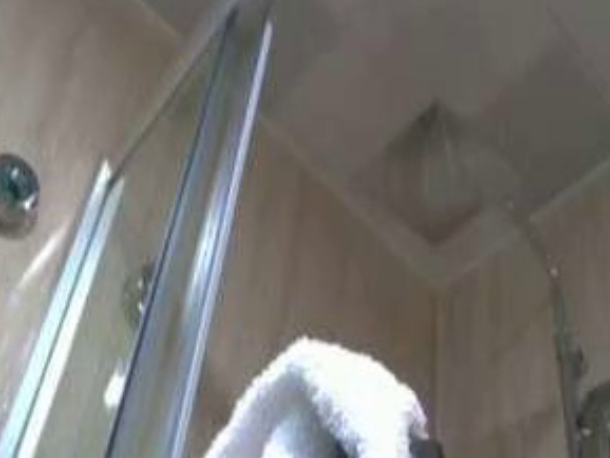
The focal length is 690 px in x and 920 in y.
The spot at (440, 414) is more remote from the camera than the spot at (13, 197) by 0.37 metres.
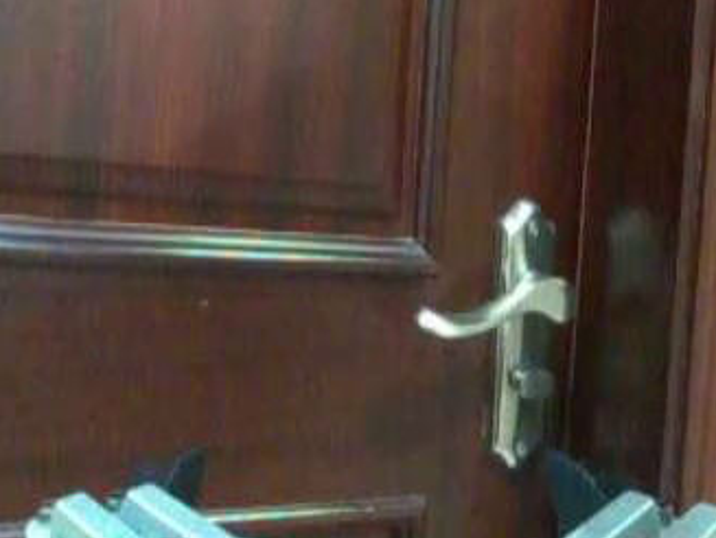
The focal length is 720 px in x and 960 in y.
The spot at (541, 95) is more remote from the camera than the spot at (93, 158) by 0.10 metres.
